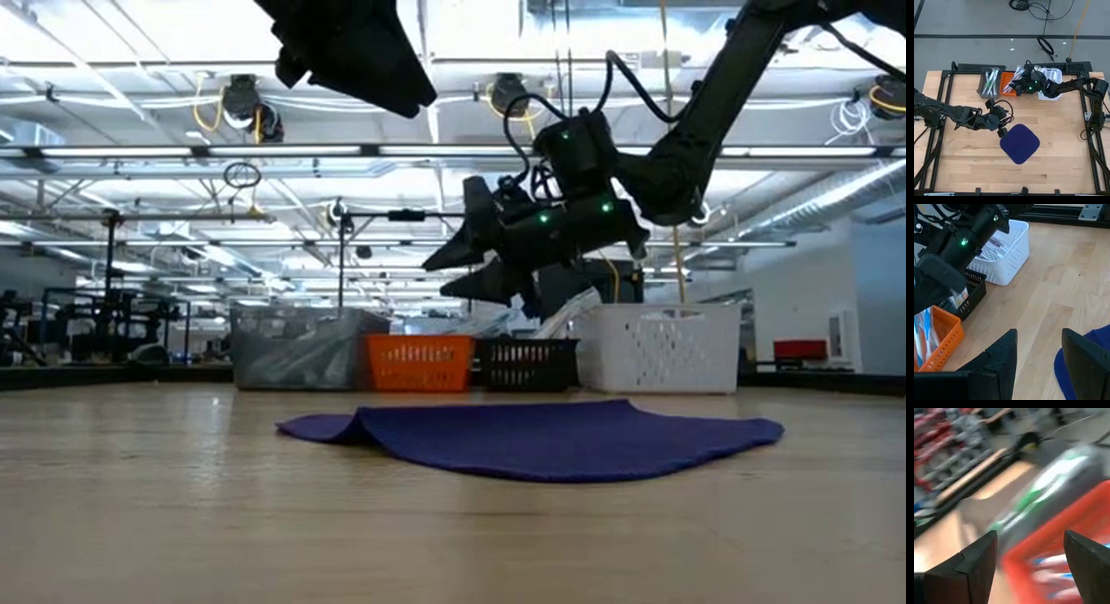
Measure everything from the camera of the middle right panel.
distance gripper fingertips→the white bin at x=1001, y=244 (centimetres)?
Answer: 39.9cm.
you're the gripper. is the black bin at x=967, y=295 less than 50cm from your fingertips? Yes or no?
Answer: Yes.
